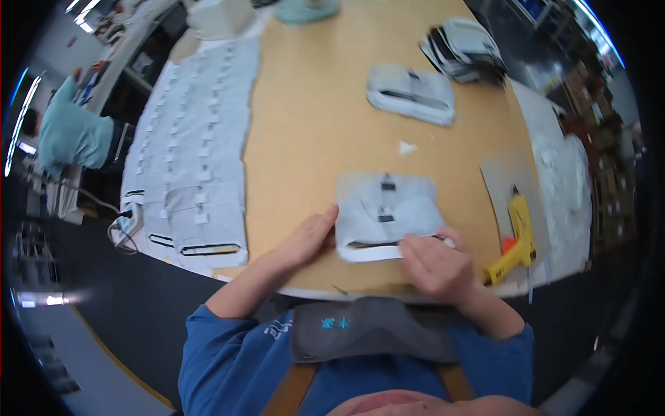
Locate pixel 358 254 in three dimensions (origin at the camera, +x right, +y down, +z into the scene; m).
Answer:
(0.045, 0.069, 0.282)

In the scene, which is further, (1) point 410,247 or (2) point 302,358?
(1) point 410,247

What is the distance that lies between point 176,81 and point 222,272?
602mm

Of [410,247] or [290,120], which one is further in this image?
[290,120]

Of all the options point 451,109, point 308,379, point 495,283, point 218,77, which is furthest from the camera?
point 218,77

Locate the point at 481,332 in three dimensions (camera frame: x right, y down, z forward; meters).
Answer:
(0.231, 0.191, 0.207)

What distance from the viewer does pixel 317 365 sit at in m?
0.186

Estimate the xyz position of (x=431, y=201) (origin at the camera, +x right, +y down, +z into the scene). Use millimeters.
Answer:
(196, -4, 361)

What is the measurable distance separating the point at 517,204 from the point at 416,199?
25.3 centimetres

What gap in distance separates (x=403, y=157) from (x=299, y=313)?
333 mm

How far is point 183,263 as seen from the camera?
0.397m

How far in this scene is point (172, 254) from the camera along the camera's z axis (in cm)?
40.1

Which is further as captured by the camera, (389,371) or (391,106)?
(391,106)

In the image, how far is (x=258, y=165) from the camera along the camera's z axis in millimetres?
412

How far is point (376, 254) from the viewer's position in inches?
11.07

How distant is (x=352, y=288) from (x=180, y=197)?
411 millimetres

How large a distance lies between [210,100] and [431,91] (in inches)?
21.13

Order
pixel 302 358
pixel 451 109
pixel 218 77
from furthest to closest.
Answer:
1. pixel 218 77
2. pixel 451 109
3. pixel 302 358

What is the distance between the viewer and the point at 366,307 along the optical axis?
10.75 inches

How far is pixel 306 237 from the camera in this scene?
0.296m

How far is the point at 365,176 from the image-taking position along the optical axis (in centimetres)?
39.1

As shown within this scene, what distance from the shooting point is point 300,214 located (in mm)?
383

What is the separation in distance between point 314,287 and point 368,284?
0.101 meters
